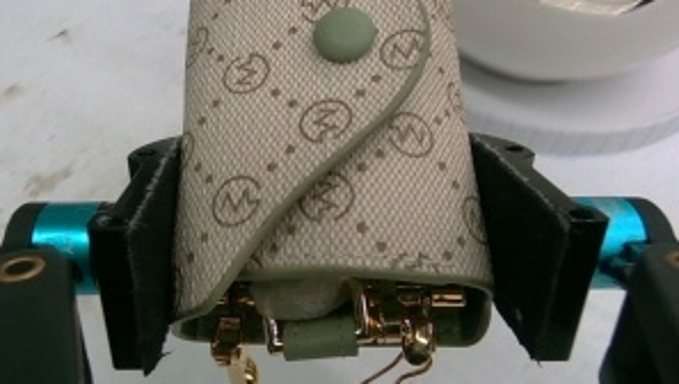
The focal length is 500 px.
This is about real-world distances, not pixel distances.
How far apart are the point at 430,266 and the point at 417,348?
0.017 m

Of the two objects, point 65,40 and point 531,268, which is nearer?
point 531,268

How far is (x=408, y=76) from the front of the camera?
94mm

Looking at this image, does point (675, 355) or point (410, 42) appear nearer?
point (675, 355)

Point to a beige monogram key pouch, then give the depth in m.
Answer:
[328, 142], 0.089 m

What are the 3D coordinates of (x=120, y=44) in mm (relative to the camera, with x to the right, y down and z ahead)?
(-127, -85, 274)

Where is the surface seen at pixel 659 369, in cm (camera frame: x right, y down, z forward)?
(4.1, 2.3, 6.8)

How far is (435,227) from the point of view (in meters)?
0.090

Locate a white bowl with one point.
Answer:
(604, 3)

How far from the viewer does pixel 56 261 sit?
70 mm

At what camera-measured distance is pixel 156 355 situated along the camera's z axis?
0.273ft

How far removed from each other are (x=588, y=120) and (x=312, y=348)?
0.184 m

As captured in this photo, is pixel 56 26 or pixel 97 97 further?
pixel 56 26

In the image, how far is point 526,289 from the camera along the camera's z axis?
0.088 metres

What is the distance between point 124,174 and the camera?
0.218 meters

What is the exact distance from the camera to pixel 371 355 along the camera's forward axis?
0.175 metres

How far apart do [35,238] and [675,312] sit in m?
0.095

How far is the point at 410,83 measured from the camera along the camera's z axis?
0.094 m

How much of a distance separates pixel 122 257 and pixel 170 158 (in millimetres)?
28
